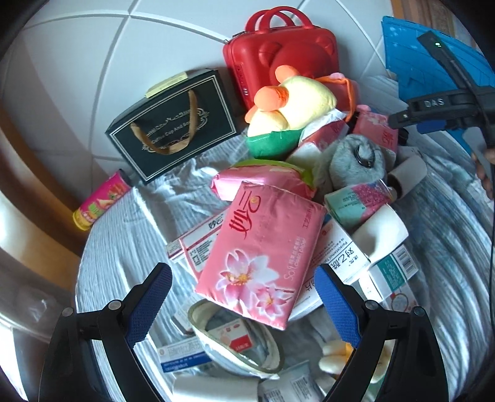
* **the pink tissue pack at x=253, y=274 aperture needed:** 80 millimeters
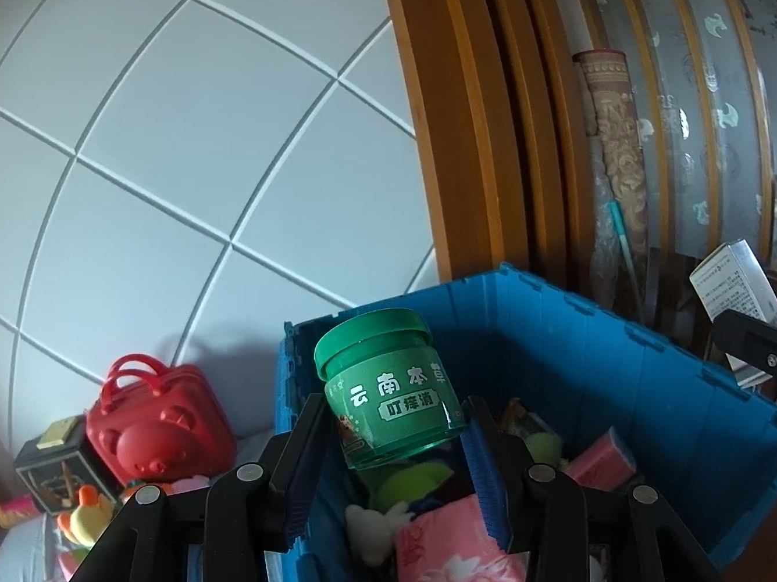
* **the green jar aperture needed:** 36 millimeters
